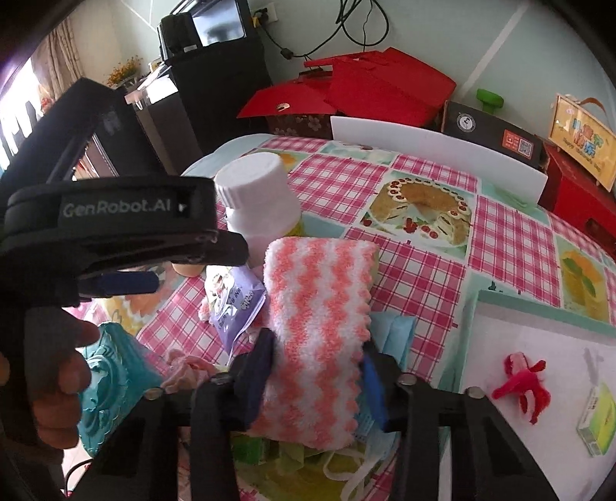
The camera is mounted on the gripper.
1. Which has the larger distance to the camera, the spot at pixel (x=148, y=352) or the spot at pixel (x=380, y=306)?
The spot at pixel (x=380, y=306) is the farther one.
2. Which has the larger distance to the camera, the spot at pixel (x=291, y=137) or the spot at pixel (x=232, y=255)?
The spot at pixel (x=291, y=137) is the farther one.
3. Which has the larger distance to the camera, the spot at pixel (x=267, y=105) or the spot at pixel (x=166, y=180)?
The spot at pixel (x=267, y=105) is the farther one.
